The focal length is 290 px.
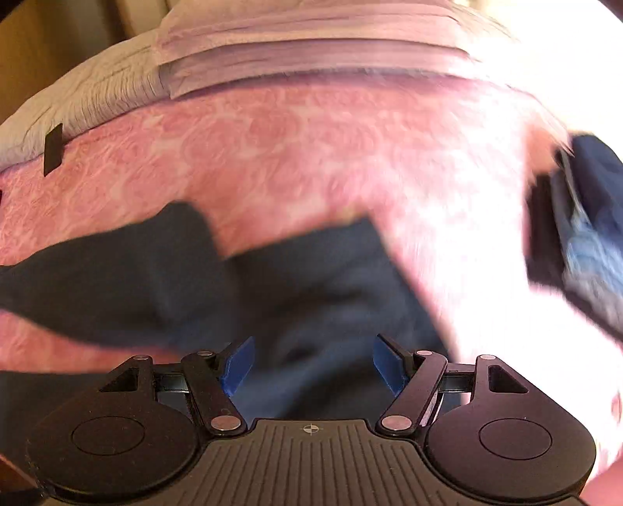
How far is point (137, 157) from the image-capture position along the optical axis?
0.492 metres

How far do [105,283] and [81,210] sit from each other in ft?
0.719

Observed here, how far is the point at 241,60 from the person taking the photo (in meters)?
0.506

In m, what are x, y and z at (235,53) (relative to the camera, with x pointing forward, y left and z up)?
(0.488, 0.151, 0.474)

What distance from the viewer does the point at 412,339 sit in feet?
0.957

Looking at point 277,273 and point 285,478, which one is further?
point 277,273

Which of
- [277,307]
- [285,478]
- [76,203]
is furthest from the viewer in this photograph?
[76,203]

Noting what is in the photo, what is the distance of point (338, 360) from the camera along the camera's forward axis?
283 millimetres

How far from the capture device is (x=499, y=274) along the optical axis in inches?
12.80

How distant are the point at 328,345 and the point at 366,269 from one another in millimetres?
102

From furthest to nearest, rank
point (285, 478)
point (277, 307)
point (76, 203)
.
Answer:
point (76, 203) → point (277, 307) → point (285, 478)

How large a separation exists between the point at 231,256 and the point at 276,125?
0.289 m

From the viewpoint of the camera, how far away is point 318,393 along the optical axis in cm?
26.9

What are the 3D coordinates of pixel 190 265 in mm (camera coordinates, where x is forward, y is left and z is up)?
(352, 146, 8)

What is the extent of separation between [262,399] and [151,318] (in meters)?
0.169

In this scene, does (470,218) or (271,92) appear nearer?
(470,218)

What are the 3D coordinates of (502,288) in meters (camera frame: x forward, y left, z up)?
(0.316, -0.257, -0.022)

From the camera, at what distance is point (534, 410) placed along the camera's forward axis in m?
0.050

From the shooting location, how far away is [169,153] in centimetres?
48.5

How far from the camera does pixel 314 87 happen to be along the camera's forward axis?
547 millimetres

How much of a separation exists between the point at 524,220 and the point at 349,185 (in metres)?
0.292

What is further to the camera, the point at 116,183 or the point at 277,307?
the point at 116,183

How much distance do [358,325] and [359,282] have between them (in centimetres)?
5.3
